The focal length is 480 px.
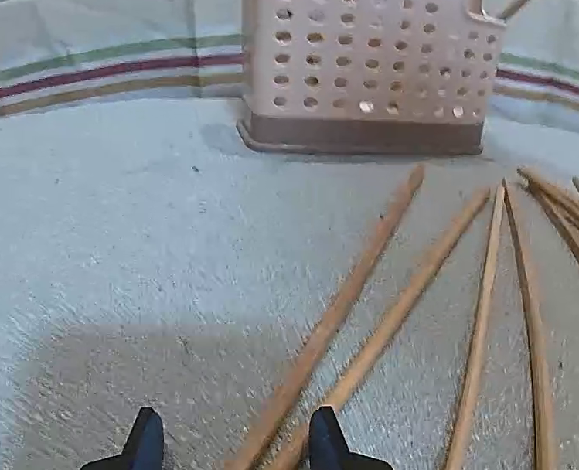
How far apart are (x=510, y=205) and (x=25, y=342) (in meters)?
0.260

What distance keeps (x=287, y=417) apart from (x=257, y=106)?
0.215 metres

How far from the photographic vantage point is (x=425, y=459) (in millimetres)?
125

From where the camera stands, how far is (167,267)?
192 millimetres

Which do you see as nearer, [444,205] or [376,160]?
[444,205]

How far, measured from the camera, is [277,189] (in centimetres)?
25.7

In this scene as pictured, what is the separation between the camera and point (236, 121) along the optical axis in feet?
1.133

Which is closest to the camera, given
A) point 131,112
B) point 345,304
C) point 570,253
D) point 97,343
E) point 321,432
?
point 321,432

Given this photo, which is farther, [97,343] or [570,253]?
[570,253]

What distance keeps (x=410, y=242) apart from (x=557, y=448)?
0.390ft

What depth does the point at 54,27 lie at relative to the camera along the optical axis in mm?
421

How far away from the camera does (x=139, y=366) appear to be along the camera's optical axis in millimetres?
146

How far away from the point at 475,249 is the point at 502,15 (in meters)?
0.195

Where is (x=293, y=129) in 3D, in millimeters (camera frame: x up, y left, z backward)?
(69, -3, -305)

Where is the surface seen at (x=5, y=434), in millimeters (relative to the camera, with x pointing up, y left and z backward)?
(-58, 85, -116)

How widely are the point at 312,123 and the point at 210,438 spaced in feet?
0.738

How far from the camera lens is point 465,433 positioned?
0.422 feet

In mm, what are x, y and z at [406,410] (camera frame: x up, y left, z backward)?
(-54, -38, -140)

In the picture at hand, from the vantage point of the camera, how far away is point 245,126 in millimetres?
326

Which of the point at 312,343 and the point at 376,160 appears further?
the point at 376,160

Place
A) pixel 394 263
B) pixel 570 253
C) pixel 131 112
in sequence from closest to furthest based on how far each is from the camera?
pixel 394 263 < pixel 570 253 < pixel 131 112

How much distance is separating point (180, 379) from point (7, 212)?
15.5cm

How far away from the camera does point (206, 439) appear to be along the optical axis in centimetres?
12.5
